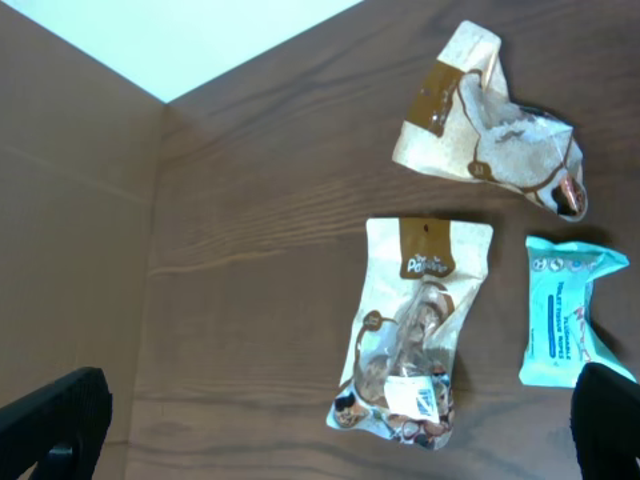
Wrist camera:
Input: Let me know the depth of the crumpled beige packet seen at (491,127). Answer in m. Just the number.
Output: 0.403
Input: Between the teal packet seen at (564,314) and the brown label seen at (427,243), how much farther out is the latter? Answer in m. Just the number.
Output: 0.106
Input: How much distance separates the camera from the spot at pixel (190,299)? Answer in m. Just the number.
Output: 0.645
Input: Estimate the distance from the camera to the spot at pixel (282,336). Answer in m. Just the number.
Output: 0.537
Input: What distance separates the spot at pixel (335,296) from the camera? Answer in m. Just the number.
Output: 0.511
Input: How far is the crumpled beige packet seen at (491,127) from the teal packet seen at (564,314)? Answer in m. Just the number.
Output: 0.178
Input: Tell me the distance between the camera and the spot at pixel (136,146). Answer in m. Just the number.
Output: 0.750
